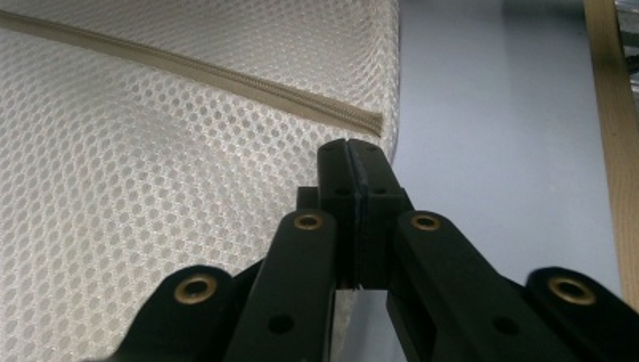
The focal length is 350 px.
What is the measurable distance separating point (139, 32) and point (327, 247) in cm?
13.1

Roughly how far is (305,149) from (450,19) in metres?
0.11

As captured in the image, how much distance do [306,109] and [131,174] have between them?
5.6 centimetres

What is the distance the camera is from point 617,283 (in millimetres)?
100

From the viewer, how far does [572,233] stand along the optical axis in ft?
0.36

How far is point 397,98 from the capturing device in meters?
0.13

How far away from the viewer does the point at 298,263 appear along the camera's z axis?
0.207 ft

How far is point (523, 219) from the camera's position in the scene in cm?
11.2

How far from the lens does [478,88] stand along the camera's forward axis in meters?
0.14

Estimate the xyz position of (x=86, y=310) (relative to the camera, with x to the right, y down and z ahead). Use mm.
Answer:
(-56, 31, 84)

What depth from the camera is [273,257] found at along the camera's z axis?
65 millimetres

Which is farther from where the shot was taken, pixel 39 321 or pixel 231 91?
pixel 231 91

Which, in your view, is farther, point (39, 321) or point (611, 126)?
point (611, 126)

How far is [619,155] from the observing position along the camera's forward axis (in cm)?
12.2

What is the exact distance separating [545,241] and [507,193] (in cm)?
1.9

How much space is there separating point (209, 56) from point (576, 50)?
0.517 feet

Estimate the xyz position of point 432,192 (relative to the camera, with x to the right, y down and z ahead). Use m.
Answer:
(0.038, 0.004, 0.116)

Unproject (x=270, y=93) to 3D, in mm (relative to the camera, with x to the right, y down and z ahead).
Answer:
(-18, -31, 123)

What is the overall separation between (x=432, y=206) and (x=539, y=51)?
9.4cm

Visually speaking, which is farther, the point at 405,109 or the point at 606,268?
the point at 405,109

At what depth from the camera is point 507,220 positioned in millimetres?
112
